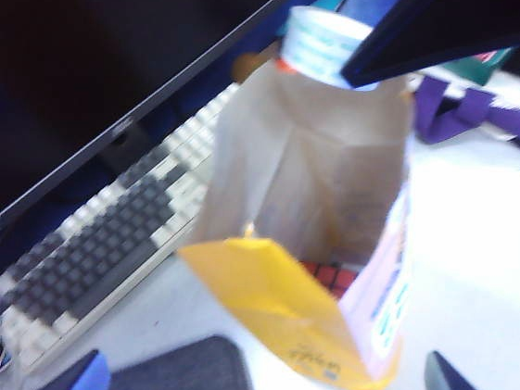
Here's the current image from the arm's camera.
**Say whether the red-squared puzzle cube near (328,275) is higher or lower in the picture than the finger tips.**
higher

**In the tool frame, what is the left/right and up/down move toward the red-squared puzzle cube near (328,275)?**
right: 1.2 inches; down: 7.9 inches

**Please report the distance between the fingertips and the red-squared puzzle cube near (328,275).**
13.0 inches

